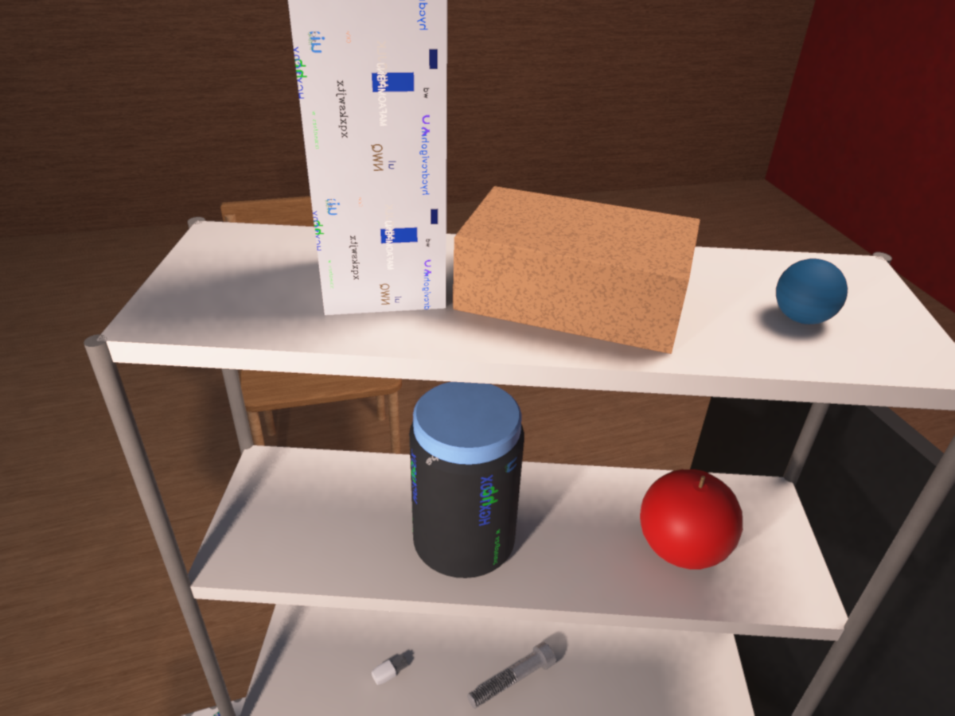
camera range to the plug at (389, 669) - 71.6 centimeters
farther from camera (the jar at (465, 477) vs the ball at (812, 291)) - the jar
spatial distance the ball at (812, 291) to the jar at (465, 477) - 24.4 centimeters
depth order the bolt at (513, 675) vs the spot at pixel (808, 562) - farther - the bolt at (513, 675)
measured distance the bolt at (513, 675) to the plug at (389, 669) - 12.4 centimeters
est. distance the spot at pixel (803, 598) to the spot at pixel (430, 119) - 44.8 centimeters
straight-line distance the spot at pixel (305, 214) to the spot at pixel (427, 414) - 166.2 centimeters
